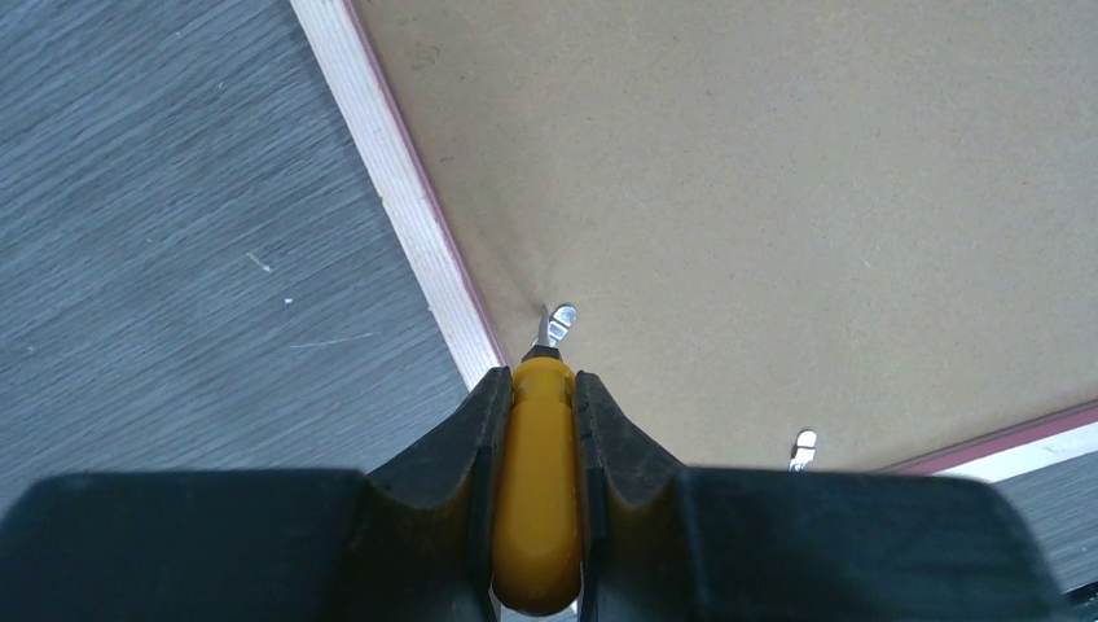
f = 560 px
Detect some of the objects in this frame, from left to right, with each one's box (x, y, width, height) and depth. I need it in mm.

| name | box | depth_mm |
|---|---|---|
| small metal clip | [533, 305, 44, 42] | 221 |
| small metal clip | [789, 429, 28, 43] | 242 |

